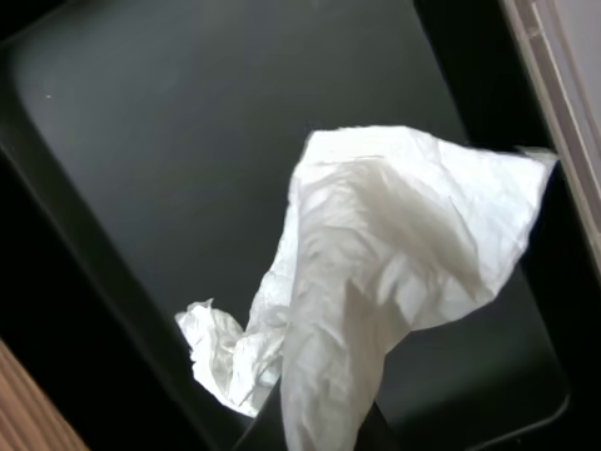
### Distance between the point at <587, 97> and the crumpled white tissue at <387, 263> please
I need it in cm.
around 10.1 cm

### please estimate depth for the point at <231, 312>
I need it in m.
around 0.177 m

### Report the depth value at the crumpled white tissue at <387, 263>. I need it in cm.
around 12.0 cm

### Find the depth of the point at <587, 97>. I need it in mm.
around 142 mm

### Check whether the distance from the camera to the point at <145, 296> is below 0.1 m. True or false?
false

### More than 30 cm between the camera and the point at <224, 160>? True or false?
false

